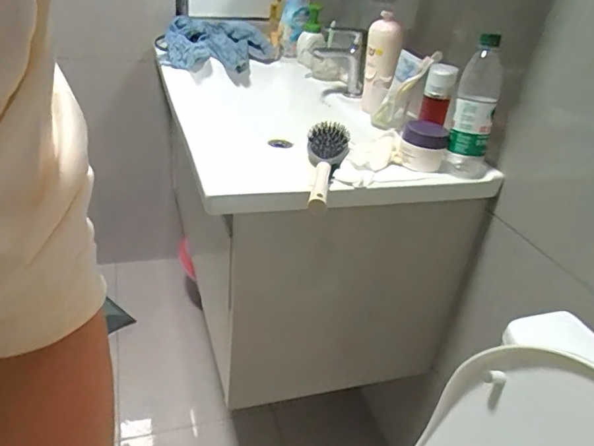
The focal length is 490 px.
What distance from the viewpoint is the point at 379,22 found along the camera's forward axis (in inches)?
38.85

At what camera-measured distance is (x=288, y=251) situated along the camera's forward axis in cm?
125.3

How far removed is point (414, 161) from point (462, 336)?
0.416m

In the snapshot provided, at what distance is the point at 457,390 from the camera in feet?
2.196

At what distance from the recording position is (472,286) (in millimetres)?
961

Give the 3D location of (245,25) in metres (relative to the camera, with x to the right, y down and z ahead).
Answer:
(-0.145, -0.552, 1.365)

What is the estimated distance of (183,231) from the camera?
5.471 feet

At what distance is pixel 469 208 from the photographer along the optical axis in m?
0.851

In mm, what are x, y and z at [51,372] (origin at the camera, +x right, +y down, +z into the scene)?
(-140, 85, 278)

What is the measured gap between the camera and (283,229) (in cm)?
123.7

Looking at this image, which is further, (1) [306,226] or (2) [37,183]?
(1) [306,226]

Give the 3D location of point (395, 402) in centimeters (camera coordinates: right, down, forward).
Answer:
(26.8, 49.0, 133.6)

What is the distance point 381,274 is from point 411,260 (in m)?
0.108

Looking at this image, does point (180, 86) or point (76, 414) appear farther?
point (180, 86)

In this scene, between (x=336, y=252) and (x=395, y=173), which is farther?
(x=336, y=252)

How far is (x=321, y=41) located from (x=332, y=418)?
103.4 cm

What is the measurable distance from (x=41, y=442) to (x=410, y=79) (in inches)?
33.40

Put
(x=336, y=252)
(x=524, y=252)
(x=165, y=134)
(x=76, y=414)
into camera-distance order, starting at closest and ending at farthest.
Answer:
1. (x=76, y=414)
2. (x=524, y=252)
3. (x=336, y=252)
4. (x=165, y=134)

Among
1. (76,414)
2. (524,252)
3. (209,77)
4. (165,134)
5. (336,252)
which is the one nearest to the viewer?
(76,414)

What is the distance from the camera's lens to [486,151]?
81.1cm

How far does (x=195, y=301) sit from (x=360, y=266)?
28.69 inches

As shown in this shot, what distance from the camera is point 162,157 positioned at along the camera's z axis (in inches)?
63.71

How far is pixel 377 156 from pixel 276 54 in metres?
0.715
